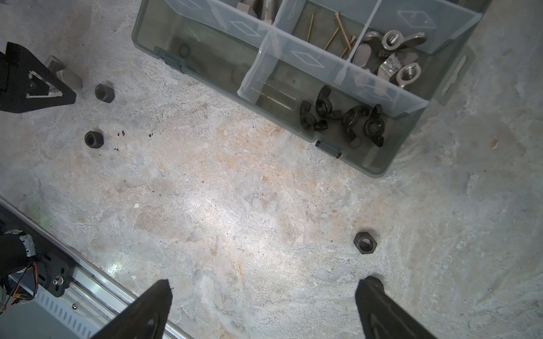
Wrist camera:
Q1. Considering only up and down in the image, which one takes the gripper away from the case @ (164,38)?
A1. Down.

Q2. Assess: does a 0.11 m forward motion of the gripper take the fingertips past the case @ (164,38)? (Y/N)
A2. N.

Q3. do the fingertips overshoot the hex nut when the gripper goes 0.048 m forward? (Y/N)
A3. N.

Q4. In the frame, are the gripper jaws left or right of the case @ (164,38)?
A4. Right.

